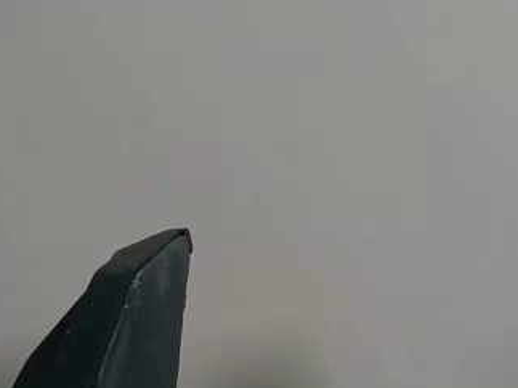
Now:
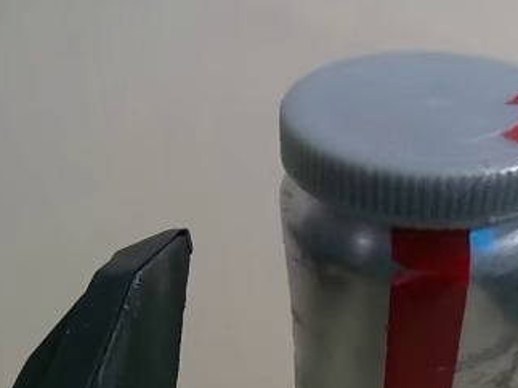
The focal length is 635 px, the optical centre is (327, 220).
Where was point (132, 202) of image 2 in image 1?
out of view
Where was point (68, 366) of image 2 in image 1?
on the gripper
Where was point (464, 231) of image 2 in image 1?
moved
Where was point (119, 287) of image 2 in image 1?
on the gripper
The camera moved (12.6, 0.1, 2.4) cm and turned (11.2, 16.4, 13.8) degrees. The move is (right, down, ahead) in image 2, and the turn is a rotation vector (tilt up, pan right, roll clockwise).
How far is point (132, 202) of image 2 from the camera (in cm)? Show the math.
Same point in image 1: out of view, so can't triangulate
Estimated depth ≈ 28.0 cm
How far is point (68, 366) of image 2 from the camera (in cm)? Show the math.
Same point in image 1: it moves with the camera, so can't triangulate
Estimated depth ≈ 8.1 cm
